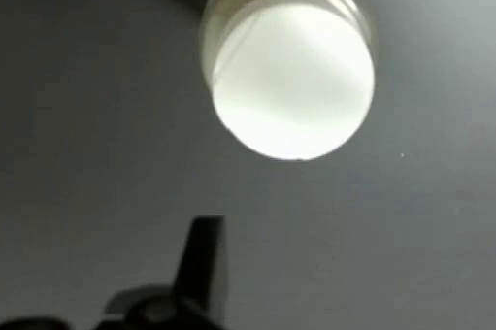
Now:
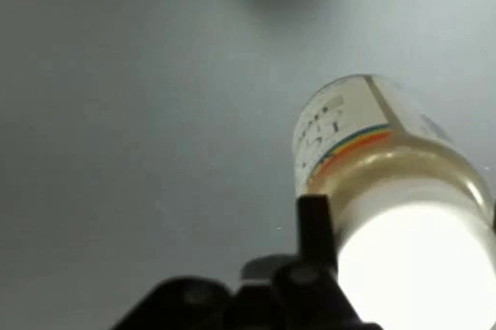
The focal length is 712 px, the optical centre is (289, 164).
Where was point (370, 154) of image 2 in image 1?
moved
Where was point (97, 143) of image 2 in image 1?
[271, 308]
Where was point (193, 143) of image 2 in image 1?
[385, 270]
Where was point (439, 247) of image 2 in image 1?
moved
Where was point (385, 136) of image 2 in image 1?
moved
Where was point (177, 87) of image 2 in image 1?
[348, 215]
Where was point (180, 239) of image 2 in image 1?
out of view
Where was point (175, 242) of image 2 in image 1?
out of view
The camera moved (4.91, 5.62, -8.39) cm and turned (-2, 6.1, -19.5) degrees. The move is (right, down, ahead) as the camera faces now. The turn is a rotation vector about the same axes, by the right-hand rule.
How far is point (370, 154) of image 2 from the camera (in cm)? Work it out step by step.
Same point in image 1: it moved, so can't triangulate
Depth ~ 17.5 cm
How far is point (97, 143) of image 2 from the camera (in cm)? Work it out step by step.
Same point in image 1: (271, 308)
Lens distortion: small
Corrected for the turn = (271, 308) rotated by (2, -6.1, 19.5) degrees = (153, 257)
Shift in y = 257 - 143 = 114 px
Pixels from centre = 257 - 164 = 93 px
Depth = (focal length * move down - pixels from centre * move ahead) / shift = (712 * 5.62 - 93 * (-8.39)) / 114 = (4001.44 - (-780.27)) / 114 = 4781.71 / 114 = 41.9 cm
